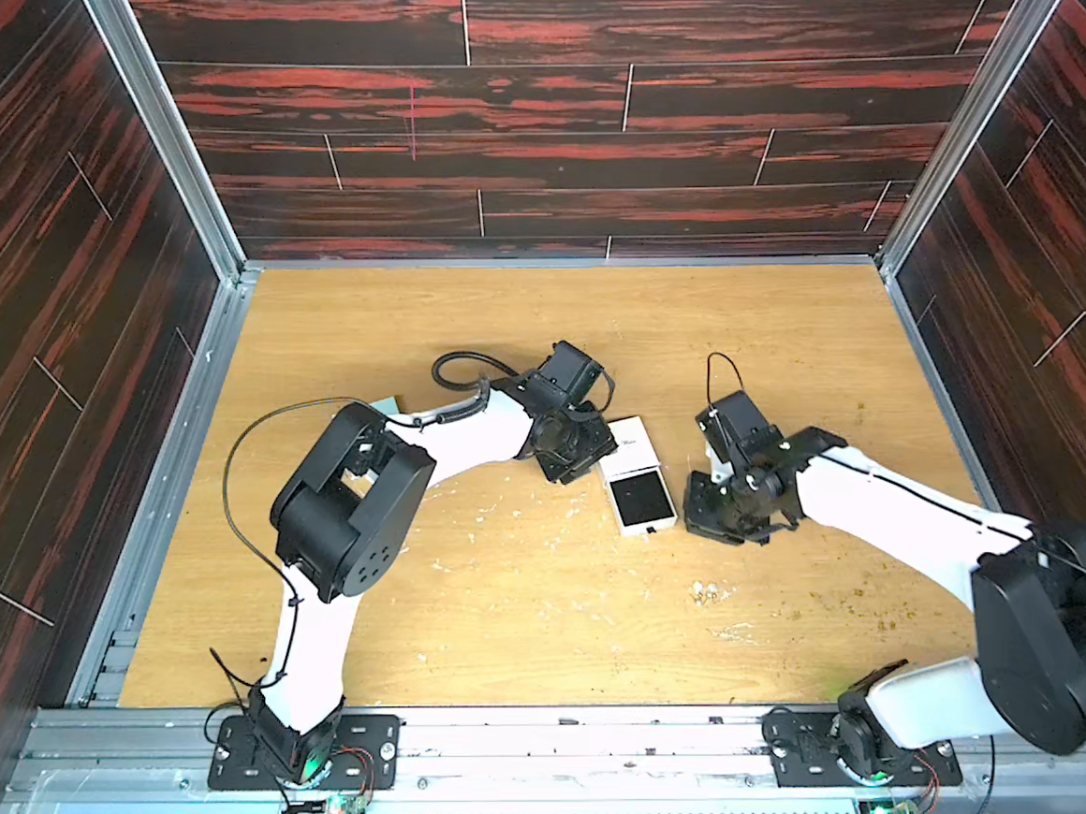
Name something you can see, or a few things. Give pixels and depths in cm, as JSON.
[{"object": "aluminium front rail", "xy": [596, 769], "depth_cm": 74.9}]
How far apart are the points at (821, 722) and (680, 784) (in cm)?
17.5
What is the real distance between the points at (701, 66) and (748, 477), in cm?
58.3
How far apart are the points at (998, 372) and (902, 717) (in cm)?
56.6
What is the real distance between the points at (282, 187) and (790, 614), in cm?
97.3
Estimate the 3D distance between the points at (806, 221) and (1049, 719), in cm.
87.7
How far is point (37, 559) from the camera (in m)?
0.79
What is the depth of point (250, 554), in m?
0.54
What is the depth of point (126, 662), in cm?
81.7
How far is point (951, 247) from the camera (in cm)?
107.9
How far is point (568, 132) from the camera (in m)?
1.02
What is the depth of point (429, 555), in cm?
89.9
